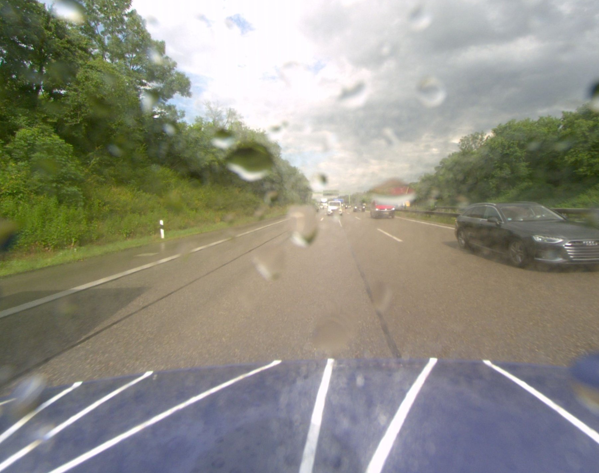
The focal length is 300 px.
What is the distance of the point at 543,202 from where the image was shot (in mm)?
43251

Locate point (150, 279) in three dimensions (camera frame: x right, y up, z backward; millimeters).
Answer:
(-3494, -980, -7828)

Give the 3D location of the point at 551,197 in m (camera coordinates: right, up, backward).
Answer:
(39.06, 5.85, -42.57)

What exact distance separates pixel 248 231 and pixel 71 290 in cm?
1359

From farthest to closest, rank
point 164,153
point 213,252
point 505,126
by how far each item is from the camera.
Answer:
point 505,126
point 164,153
point 213,252

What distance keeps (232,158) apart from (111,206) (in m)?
24.5

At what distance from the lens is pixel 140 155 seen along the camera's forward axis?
27.3 metres

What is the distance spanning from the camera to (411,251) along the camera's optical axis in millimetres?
9670

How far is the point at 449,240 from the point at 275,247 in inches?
254

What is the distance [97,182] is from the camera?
2154 cm

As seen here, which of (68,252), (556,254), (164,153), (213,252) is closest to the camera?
(556,254)

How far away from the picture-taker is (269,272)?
7.81 meters

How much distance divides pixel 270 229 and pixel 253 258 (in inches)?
442

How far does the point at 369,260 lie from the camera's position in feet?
28.3

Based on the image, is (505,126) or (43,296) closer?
(43,296)

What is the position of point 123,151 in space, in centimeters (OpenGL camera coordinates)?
(-1353, 668, -2470)

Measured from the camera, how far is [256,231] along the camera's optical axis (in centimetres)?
2055

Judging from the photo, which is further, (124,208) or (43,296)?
(124,208)

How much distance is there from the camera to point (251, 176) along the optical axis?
196ft

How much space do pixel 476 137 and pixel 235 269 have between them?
79858 millimetres

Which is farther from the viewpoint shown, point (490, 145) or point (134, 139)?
point (490, 145)

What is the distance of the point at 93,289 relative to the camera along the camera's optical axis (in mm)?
7105

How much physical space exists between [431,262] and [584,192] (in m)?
47.0
